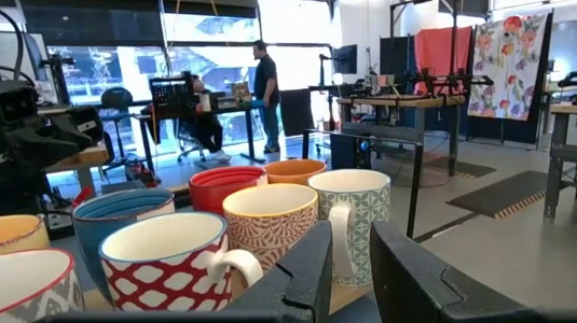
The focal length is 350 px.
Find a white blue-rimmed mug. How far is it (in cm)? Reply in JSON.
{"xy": [169, 261], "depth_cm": 22.5}
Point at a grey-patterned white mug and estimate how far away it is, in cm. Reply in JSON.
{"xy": [352, 188], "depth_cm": 34.8}
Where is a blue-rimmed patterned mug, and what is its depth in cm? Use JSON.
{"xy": [97, 224], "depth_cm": 29.7}
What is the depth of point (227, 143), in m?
3.782
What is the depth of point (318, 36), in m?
4.443
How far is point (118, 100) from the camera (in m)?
3.303
